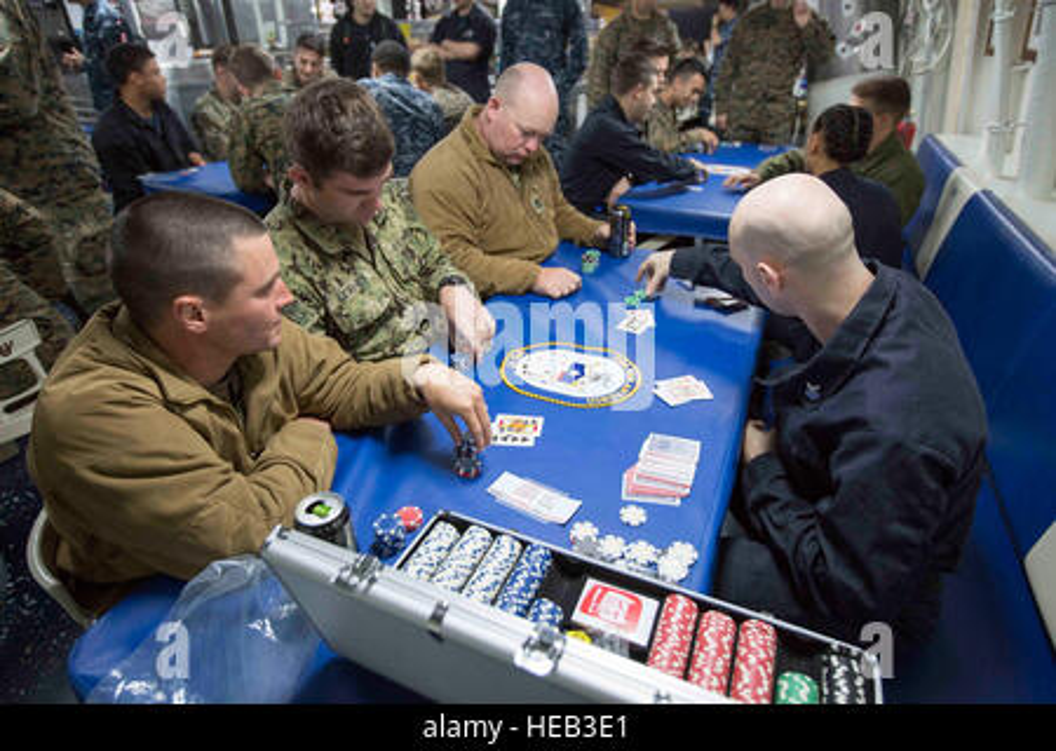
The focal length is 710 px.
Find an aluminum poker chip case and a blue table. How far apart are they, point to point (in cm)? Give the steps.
Aluminum poker chip case: pixel (491, 634), depth ≈ 63.6 cm
Blue table: pixel (550, 461), depth ≈ 113.9 cm
Offset across the image ≈ 11.7 cm
Depth offset = 113.9 - 63.6 = 50.3 cm
Distance = √(offset across the image² + depth offset²) = √(11.7² + 50.3²) = 51.6 cm
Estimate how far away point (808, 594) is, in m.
1.04
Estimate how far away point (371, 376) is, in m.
1.20
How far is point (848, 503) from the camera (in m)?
0.95
